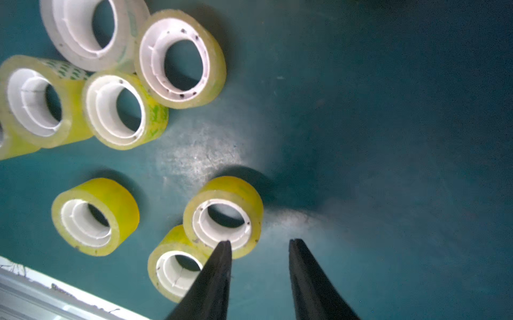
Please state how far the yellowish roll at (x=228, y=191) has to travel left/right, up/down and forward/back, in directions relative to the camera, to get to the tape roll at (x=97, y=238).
left by 3.8 in, then down by 1.4 in, then forward by 0.9 in
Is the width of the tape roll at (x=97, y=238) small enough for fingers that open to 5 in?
yep
